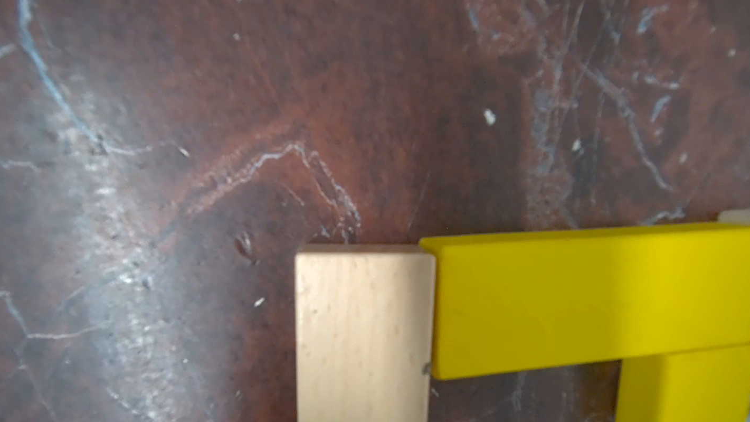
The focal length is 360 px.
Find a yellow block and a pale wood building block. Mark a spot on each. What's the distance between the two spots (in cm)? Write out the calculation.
Yellow block: pixel (550, 298), depth ≈ 8.4 cm
Pale wood building block: pixel (363, 289), depth ≈ 7.5 cm
Offset across the image ≈ 4.4 cm
Depth offset = 8.4 - 7.5 = 0.9 cm
Distance = √(offset across the image² + depth offset²) = √(4.4² + 0.9²) = 4.5 cm
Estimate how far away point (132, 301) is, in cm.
8.3
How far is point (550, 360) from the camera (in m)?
0.087
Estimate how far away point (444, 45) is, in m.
0.084
